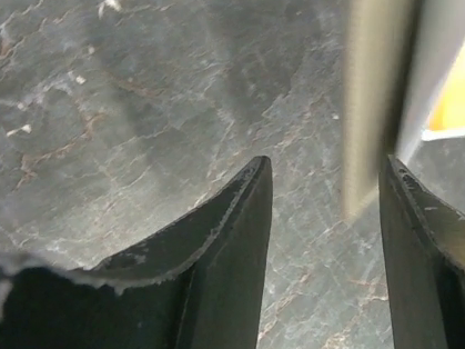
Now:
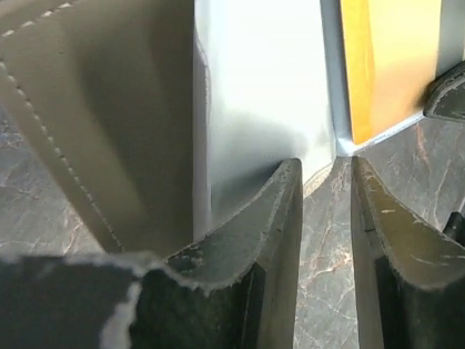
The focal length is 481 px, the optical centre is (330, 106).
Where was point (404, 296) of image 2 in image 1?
on the gripper
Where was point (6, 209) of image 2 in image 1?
[175, 147]
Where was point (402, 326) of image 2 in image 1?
on the gripper
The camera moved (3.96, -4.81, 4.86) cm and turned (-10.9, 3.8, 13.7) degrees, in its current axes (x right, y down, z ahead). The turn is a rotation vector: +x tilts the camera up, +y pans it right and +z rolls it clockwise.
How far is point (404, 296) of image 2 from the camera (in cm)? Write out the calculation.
Same point in image 1: it moves with the camera, so can't triangulate
Depth ≈ 5.1 cm
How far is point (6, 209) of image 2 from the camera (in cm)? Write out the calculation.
Same point in image 1: (175, 147)
Lens distortion: too large to triangulate
Depth ≈ 20.0 cm
